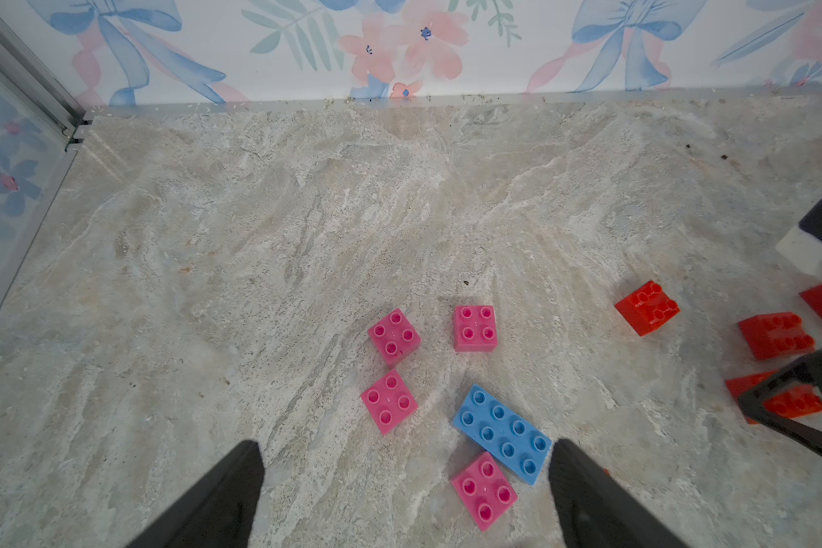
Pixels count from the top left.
Would turning the camera to the left make the long red block seen at (775, 336) drift toward the edge of the frame?
yes
If the long red block seen at (775, 336) is struck on the side facing toward the blue brick seen at (517, 444), which way does it get knocked from the camera's view, left or right?
right
After mirroring the image top-to-bottom, on which side of the gripper, left or right, would the blue brick seen at (517, 444) sit?
right
